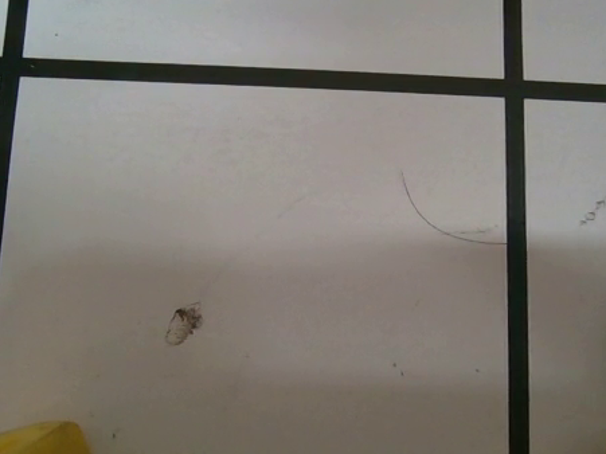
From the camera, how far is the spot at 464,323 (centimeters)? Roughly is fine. 10
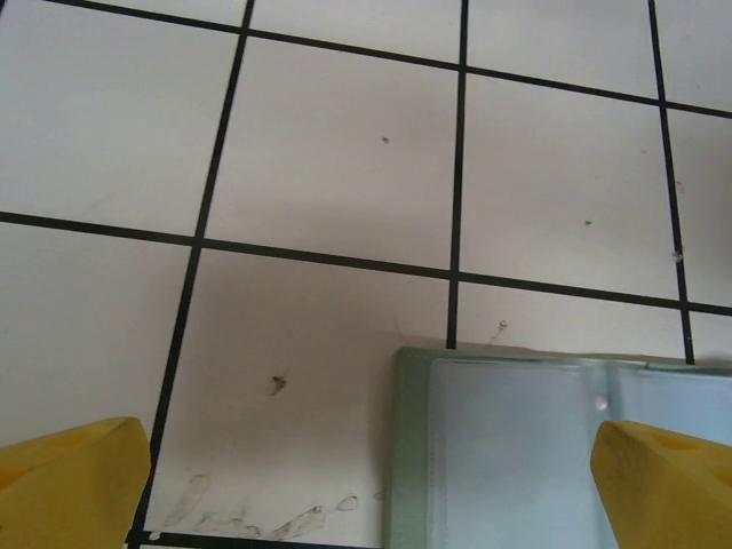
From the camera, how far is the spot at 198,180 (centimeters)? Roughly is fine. 18
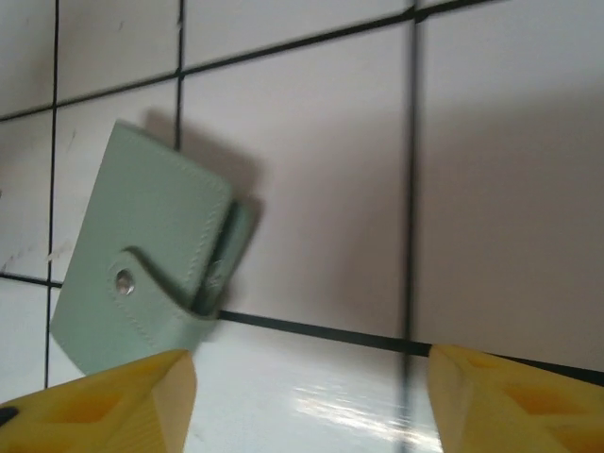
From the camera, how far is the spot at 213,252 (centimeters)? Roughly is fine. 14
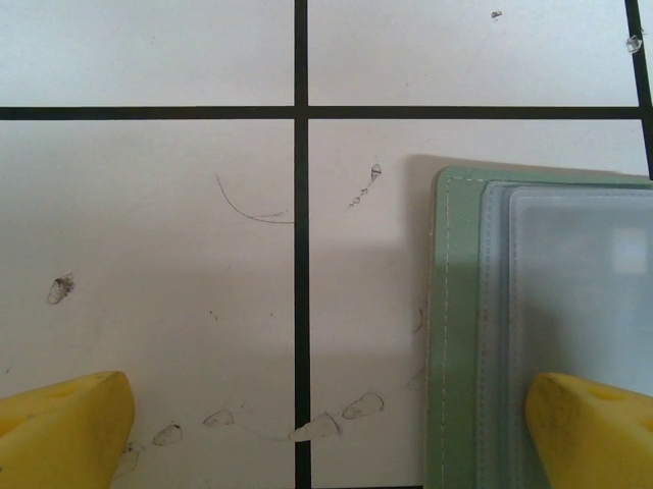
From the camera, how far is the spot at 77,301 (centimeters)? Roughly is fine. 10
